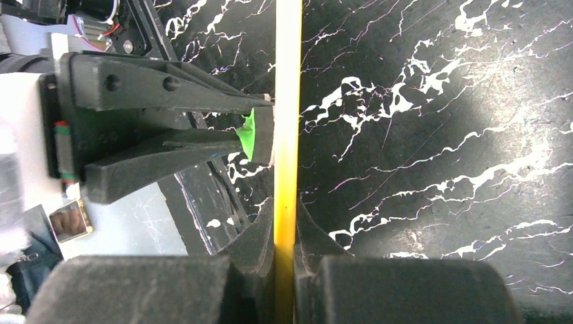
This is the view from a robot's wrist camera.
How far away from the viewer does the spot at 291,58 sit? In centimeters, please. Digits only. 8.4
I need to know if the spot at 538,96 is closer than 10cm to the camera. no
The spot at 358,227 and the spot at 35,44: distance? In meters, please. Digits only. 0.725
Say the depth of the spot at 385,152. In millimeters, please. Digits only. 304
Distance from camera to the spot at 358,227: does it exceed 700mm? no
